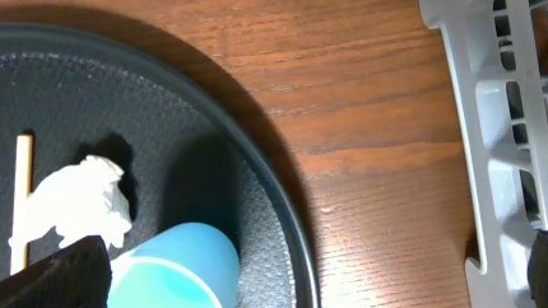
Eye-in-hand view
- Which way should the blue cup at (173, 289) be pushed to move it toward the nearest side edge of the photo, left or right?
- Left
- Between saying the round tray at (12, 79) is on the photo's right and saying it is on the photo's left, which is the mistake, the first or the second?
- The first
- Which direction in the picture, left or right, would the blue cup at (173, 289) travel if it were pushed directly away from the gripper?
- Left
